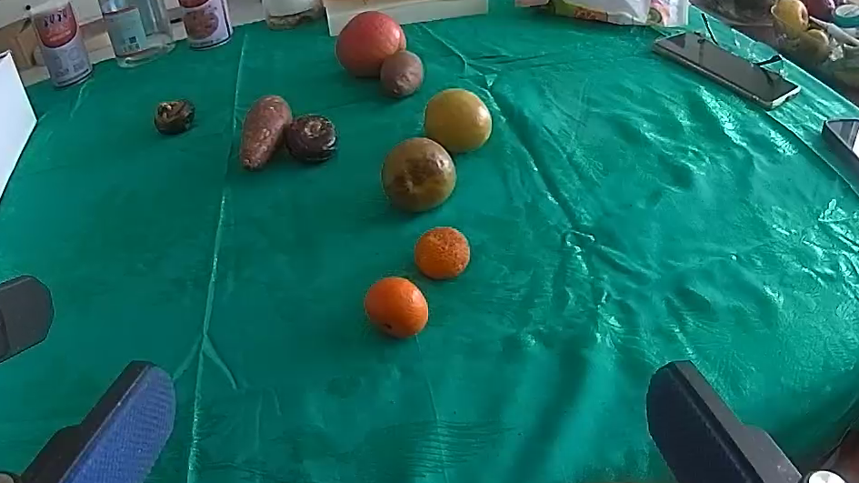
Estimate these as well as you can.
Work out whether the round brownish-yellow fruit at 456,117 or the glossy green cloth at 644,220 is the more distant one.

the round brownish-yellow fruit

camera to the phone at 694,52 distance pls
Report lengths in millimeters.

531 mm

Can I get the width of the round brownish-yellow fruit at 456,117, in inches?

2 in

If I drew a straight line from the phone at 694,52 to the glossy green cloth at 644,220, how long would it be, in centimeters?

30 cm

